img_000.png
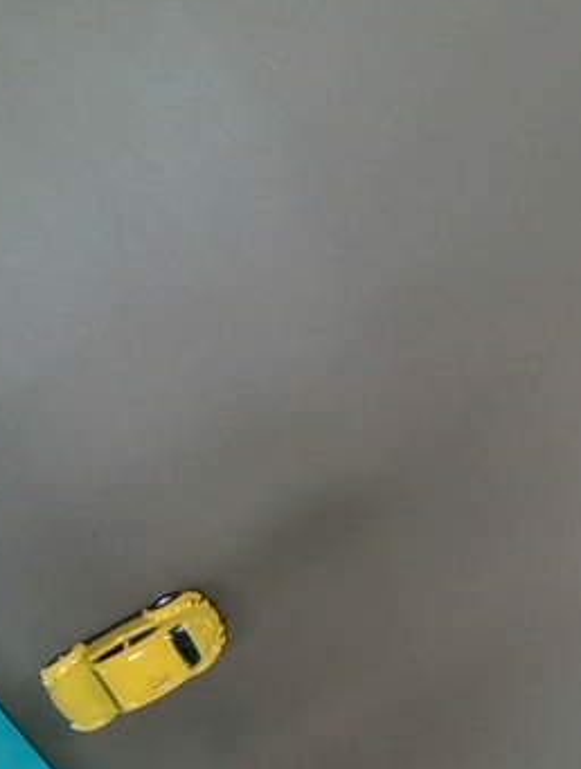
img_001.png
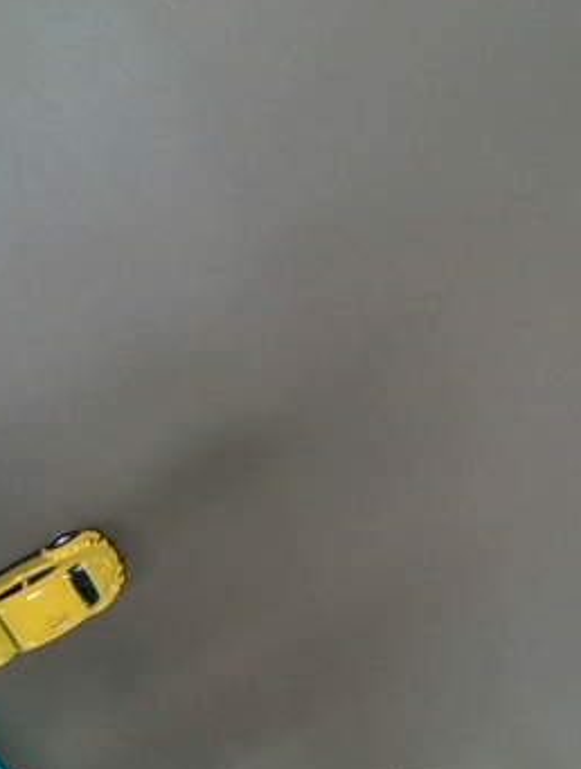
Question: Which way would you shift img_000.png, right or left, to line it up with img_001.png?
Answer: Left

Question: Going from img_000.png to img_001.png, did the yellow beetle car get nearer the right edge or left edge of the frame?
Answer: Left edge

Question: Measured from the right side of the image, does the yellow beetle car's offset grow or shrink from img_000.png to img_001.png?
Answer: Grow

